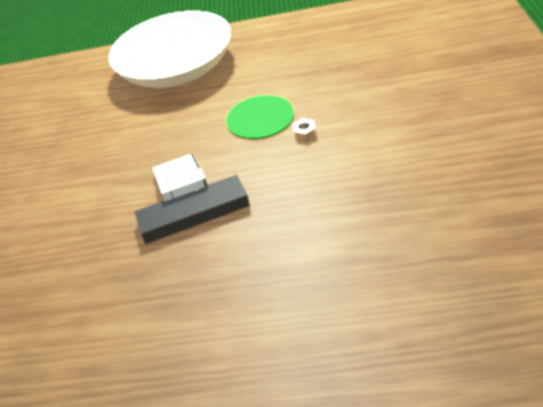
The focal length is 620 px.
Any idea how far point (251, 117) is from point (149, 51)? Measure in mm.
263

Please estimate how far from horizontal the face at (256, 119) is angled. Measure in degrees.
0

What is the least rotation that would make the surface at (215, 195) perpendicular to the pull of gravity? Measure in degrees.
0

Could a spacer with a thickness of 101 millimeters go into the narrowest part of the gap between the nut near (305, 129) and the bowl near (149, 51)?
yes

